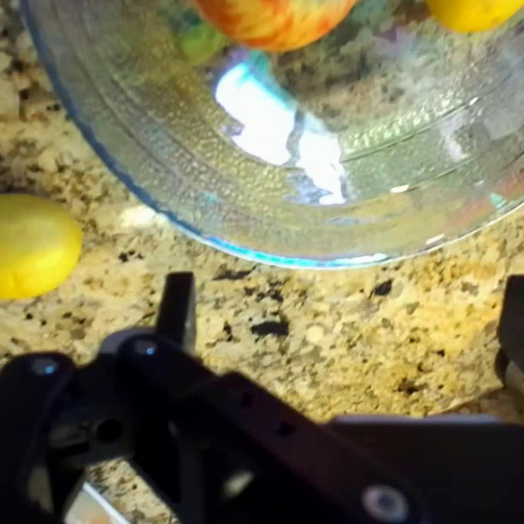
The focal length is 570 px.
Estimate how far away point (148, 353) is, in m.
0.113
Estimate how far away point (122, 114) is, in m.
0.235
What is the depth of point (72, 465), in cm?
11.2
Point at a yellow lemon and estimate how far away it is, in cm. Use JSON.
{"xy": [14, 236], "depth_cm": 29.1}
